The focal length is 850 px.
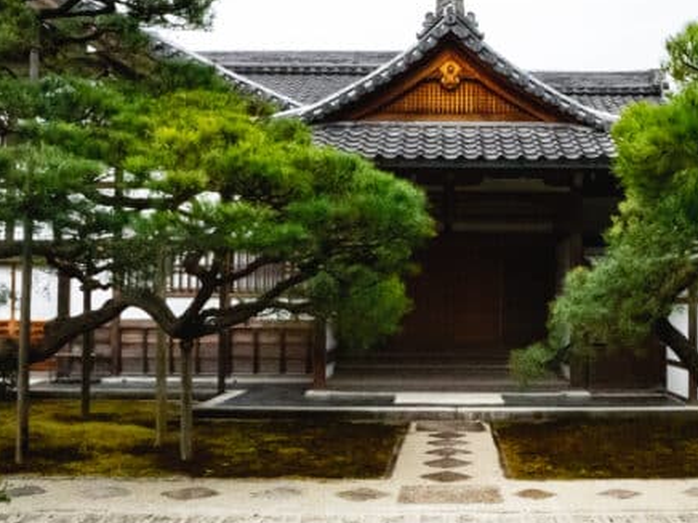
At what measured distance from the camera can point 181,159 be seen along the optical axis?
27.0ft

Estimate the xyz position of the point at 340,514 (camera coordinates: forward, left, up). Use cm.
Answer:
(771, 6, -221)

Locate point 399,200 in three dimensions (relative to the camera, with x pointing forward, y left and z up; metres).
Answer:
(8.72, -0.52, 0.63)

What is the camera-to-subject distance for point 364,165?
8896mm

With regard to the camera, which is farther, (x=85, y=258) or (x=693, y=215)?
(x=85, y=258)

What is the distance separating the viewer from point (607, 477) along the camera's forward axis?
28.9 ft

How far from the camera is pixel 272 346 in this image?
16401 millimetres

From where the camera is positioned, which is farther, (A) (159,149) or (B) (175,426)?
(B) (175,426)

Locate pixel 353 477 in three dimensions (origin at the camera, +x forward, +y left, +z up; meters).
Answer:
(9.10, -0.06, -2.25)

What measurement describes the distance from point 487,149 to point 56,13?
6.47 meters

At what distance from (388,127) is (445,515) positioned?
8.51 m

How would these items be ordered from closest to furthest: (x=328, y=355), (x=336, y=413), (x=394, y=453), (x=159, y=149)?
(x=159, y=149)
(x=394, y=453)
(x=336, y=413)
(x=328, y=355)

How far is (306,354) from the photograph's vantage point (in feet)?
53.8

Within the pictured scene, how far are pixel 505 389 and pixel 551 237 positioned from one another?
3.50m

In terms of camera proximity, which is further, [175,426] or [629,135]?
[175,426]

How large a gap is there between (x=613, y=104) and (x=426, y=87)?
6.46 metres

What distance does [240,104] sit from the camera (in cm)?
952

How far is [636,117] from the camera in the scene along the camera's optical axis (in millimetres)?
5026

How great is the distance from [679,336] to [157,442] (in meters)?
6.67

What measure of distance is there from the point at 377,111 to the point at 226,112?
651 centimetres

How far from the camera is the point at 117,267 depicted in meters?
9.37

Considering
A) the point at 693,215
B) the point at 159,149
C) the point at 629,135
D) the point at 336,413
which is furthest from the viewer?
the point at 336,413

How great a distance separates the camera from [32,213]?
863cm
